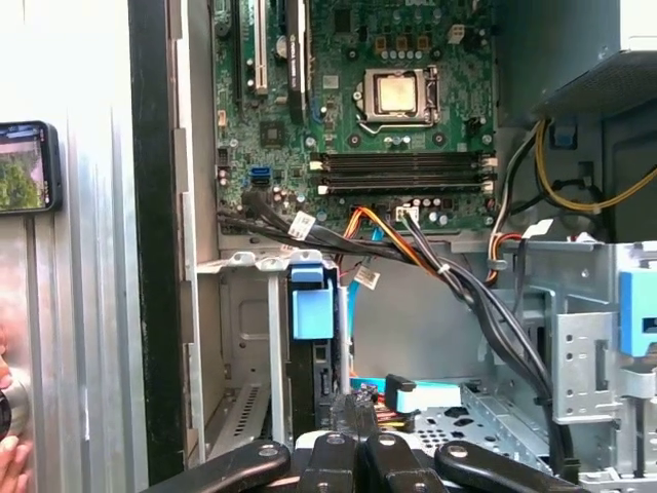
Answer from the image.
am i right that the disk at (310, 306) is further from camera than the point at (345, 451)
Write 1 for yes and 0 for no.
1

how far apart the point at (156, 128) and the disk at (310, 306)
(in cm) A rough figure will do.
Around 12 cm, point to point.

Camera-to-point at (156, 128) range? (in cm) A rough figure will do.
Close to 19 cm.

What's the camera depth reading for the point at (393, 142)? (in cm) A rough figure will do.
Roughly 35 cm from the viewpoint.

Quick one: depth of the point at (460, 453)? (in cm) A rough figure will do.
Depth: 11 cm.

